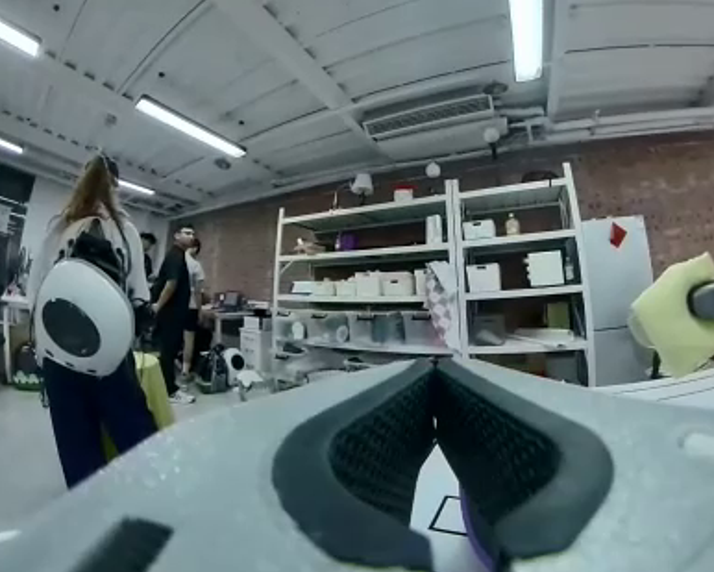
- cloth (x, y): (679,313)
